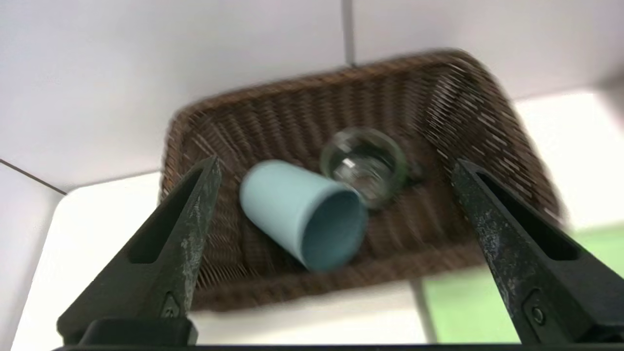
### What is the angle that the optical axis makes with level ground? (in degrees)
59

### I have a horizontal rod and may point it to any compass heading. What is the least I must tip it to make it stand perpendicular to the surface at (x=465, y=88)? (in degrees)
16

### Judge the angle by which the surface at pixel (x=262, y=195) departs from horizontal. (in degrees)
37

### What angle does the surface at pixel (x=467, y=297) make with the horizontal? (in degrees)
1

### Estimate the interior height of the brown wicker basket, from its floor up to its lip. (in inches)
4

